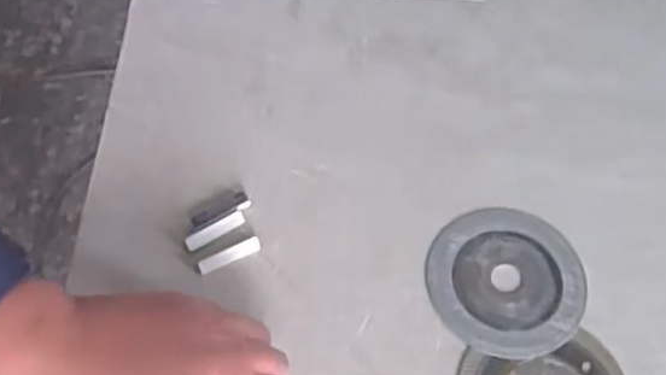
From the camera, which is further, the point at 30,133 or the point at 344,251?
the point at 30,133

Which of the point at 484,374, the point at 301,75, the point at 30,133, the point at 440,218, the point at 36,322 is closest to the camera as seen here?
the point at 36,322

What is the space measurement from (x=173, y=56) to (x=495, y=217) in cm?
25.8

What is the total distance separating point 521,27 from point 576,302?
0.220 meters

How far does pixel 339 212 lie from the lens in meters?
0.534

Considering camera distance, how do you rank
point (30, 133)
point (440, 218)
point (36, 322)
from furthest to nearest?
point (30, 133) > point (440, 218) > point (36, 322)

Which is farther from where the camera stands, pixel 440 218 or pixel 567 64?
pixel 567 64

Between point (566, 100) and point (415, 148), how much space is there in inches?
4.71

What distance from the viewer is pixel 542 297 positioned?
0.505m

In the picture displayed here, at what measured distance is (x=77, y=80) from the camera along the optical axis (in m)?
1.690

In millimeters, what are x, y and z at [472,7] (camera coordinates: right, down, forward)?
(108, -139, 622)

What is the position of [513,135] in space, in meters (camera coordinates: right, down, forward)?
(0.126, -0.037, 0.567)

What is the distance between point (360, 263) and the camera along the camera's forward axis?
1.689ft

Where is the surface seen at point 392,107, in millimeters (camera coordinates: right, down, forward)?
(43, -57, 577)

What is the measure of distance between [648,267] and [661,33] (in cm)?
19.5

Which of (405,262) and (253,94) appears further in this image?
(253,94)

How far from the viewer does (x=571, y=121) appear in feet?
1.871

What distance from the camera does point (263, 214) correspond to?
53.1 cm

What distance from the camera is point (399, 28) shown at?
61.2 centimetres

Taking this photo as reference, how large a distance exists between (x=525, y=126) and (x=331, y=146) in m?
0.138

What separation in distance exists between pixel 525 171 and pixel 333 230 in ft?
0.451

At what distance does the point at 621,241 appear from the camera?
52.3cm

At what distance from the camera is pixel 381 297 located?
19.89 inches
